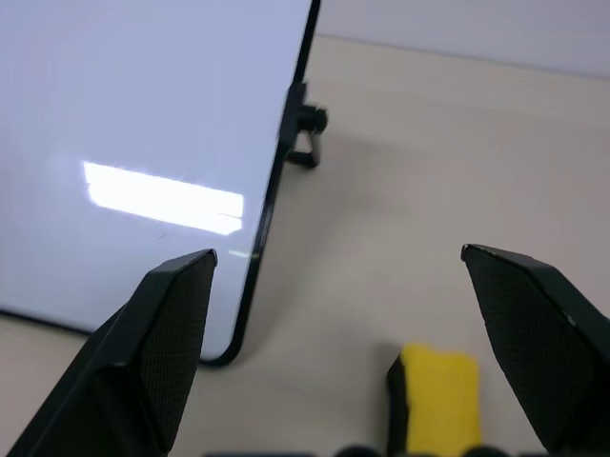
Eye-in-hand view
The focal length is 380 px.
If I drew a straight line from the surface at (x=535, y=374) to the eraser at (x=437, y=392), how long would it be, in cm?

Estimated: 11 centimeters.

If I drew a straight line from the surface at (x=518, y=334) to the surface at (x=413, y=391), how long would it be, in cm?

Estimated: 11 centimeters.

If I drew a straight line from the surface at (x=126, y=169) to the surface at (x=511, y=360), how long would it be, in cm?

Estimated: 19 centimeters.

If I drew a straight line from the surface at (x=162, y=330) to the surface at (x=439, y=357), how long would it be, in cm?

Estimated: 15 centimeters.

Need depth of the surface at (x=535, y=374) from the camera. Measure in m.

Around 0.07 meters.

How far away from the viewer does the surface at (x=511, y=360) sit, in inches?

Looks like 3 inches.

